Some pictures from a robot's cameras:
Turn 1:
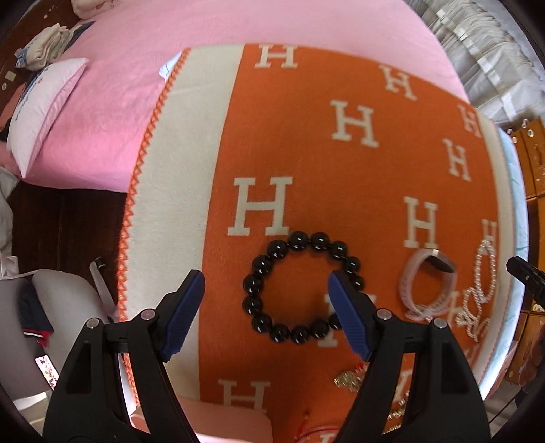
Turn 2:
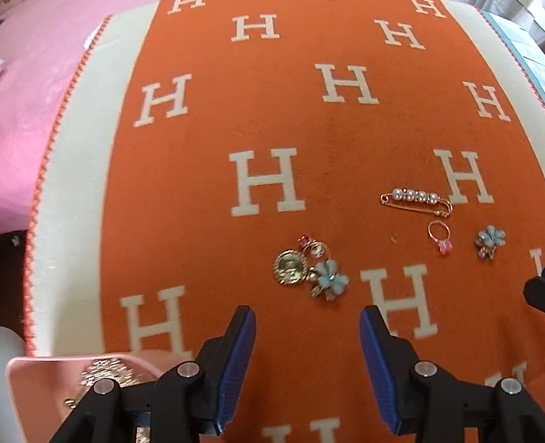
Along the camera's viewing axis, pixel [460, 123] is 0.20 metres out.
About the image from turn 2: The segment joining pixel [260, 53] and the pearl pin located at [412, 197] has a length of 0.17 metres.
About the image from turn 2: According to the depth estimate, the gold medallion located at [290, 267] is 0.17 metres from the camera.
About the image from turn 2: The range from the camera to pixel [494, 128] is 0.20 metres.
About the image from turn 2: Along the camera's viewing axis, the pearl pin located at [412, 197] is 0.18 metres out.
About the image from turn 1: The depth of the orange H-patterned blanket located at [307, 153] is 0.16 metres.
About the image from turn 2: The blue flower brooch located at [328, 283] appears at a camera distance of 0.16 metres.
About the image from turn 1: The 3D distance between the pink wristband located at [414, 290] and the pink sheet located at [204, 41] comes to 0.58 metres.
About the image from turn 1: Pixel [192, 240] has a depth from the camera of 0.15 metres.
